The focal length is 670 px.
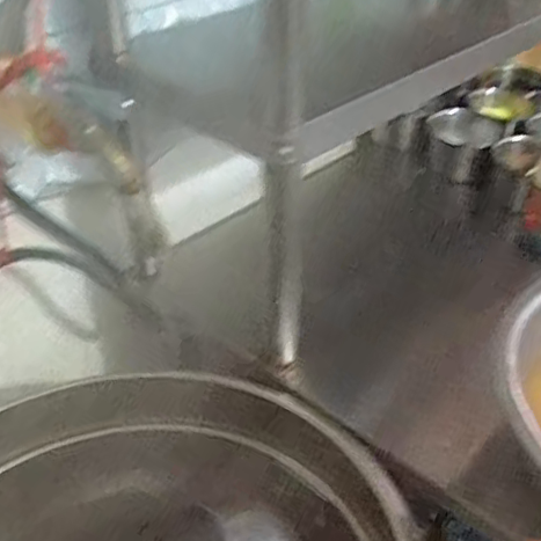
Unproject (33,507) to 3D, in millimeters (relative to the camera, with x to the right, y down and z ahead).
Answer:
(-289, 293, 839)

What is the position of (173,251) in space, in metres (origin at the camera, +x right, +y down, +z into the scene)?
(-0.122, -0.022, 0.881)

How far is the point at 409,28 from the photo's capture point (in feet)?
3.732

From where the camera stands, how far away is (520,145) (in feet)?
3.428

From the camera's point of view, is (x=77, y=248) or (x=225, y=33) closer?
(x=225, y=33)

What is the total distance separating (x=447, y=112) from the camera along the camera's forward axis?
1.105 m

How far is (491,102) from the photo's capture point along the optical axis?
3.828 feet

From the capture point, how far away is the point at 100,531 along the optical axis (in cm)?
85.0

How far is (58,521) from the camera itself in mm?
843

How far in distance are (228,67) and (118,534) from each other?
1.922 ft

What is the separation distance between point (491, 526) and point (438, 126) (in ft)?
2.345

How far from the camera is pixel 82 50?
700 mm

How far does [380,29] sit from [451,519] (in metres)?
0.805

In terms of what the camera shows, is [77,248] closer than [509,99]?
Yes

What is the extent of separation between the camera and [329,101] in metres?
1.227

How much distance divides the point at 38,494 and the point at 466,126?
843 mm

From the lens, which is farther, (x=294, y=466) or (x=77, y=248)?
(x=77, y=248)

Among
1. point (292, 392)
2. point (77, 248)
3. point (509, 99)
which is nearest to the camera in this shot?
point (292, 392)

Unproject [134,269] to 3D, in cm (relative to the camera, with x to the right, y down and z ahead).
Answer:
(-16.8, 0.0, 87.0)

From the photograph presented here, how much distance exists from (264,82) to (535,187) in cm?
47.3

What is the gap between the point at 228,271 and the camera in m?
0.895

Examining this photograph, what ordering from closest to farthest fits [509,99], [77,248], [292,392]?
1. [292,392]
2. [77,248]
3. [509,99]

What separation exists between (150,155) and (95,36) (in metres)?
0.150
